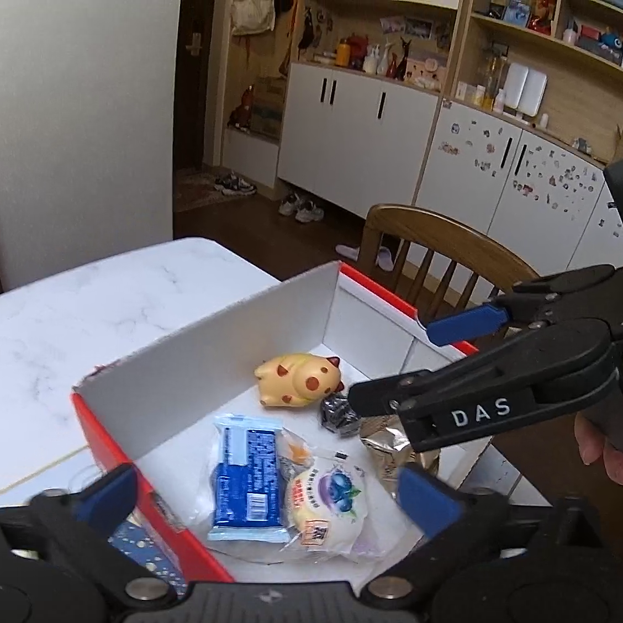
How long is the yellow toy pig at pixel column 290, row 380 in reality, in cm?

7.3 cm

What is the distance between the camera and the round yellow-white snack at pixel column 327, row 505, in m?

0.261 m

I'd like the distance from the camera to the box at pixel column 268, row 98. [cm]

223.0 cm

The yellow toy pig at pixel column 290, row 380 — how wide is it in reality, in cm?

4.7 cm

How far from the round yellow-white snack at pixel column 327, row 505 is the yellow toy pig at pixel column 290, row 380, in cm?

12.9 cm

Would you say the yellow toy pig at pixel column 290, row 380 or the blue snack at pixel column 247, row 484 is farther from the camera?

The yellow toy pig

